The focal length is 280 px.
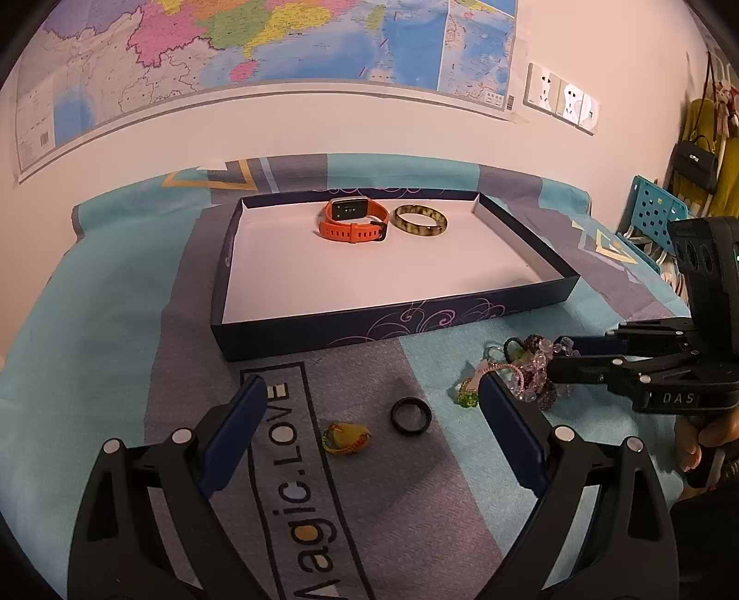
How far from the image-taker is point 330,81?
29.7 cm

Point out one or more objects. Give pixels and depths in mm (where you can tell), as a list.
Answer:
- orange watch [353,221]
- patterned cloth [115,333]
- dark blue tray [393,323]: 172 mm
- black ring [410,415]
- mottled bangle [420,220]
- blue perforated basket [655,216]

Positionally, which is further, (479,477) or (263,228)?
(263,228)

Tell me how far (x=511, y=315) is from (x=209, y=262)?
26.4 cm

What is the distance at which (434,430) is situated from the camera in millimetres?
138

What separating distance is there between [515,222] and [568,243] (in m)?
0.124

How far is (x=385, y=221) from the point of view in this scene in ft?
0.880

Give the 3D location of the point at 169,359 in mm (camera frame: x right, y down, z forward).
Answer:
(-132, 40, 148)

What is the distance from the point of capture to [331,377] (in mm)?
158

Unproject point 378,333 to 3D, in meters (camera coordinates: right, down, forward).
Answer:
(0.004, 0.022, 0.175)

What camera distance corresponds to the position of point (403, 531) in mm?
96

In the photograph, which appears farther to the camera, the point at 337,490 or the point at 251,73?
the point at 251,73

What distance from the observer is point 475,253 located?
276 millimetres

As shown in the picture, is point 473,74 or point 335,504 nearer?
point 335,504

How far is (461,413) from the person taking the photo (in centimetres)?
14.7

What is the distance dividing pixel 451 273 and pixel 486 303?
0.205ft

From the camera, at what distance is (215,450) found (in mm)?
63

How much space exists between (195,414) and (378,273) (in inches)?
6.77
